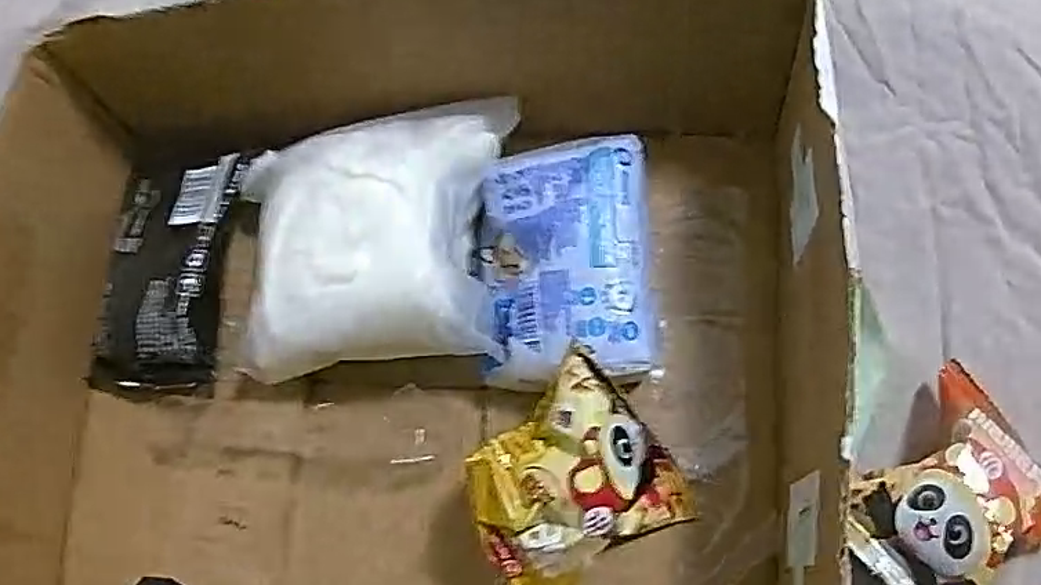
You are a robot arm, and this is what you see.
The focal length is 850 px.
Question: Seen from the camera, which direction should I sweep my arm to get from the blue-and-white pack over to the black packet near (166,271): left or right? Format: JSON
Answer: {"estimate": "left"}

Question: If you crop this photo from the bottom edge upward, is the panda snack packet near (969,490) the last of the two to be cut away, compared with the black packet near (166,271)? Format: JSON
Answer: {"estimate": "no"}

Question: Splitting the picture with one vertical line so the blue-and-white pack and the panda snack packet near (969,490) land on different sides, which side gets the panda snack packet near (969,490): left or right? Format: JSON
Answer: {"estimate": "right"}

Question: If you pan a magnifier downward starting at the photo's top edge, which of the yellow snack packet near (576,490) or the blue-and-white pack does it pass over first? Format: JSON
Answer: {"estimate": "the blue-and-white pack"}

Question: If the robot must leave behind whichever item appears nearer the bottom of the photo, which of the blue-and-white pack or the yellow snack packet near (576,490) does it take? Format: JSON
Answer: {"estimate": "the blue-and-white pack"}

